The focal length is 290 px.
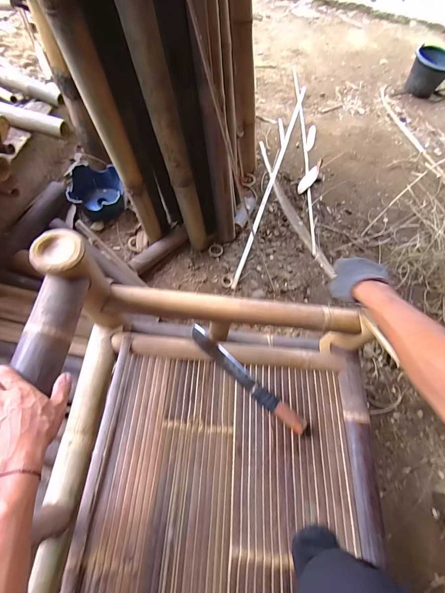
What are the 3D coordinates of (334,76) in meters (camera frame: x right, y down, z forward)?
(0.748, -1.461, 1.907)

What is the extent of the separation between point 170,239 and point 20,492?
0.992 m

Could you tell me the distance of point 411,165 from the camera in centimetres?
155.9

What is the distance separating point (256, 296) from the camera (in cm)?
114.9

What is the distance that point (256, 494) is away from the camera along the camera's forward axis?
59.4 cm

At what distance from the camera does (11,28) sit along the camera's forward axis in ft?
4.724

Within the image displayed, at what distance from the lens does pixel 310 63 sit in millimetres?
1941

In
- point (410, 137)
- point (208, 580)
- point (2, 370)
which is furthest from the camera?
point (410, 137)

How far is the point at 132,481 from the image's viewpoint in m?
0.588

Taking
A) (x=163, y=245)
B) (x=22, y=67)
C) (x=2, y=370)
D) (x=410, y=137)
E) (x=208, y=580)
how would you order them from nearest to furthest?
(x=2, y=370) < (x=208, y=580) < (x=163, y=245) < (x=22, y=67) < (x=410, y=137)

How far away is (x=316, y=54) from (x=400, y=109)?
27.90 inches

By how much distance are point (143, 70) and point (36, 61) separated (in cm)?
109.5

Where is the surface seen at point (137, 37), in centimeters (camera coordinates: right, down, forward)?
(-17.8, -54.1, 60.0)

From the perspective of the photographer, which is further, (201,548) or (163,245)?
(163,245)

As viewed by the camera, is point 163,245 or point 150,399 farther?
point 163,245

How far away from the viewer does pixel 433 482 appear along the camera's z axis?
2.990ft

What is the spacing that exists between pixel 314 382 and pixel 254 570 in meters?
0.390

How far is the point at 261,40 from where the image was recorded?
199.3 cm

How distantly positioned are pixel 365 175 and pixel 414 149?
15.05 inches

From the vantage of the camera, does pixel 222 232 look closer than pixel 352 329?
No

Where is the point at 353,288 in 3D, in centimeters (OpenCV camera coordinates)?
(22.2, -1.4, 48.6)

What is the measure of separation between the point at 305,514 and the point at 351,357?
1.176 ft

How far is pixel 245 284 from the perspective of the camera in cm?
117.0
